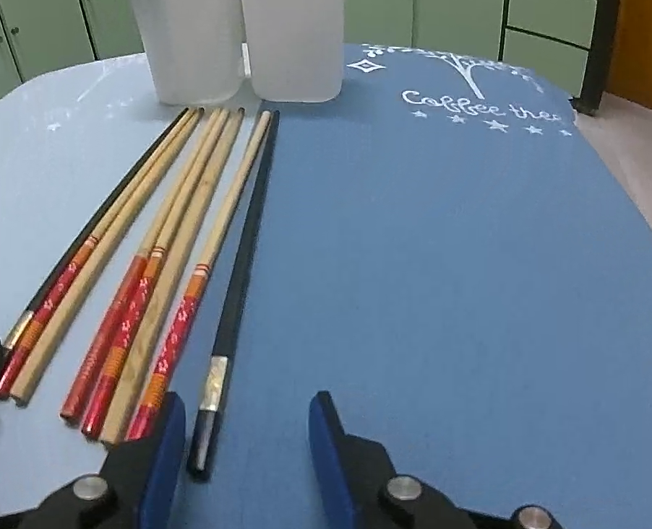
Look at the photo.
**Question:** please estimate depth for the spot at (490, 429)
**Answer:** About 13.2 cm.

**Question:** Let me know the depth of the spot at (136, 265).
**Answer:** Somewhere near 17.6 cm.

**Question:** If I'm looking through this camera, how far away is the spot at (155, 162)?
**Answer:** Depth: 24.2 cm.

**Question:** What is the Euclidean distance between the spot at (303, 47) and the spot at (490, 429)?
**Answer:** Around 25.6 cm.

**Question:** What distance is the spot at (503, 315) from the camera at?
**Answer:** It's about 16.7 cm away.

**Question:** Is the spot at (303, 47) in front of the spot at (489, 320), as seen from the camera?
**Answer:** no

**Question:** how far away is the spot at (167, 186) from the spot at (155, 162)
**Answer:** approx 2.5 cm

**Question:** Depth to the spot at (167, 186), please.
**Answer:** That's 22.8 cm.

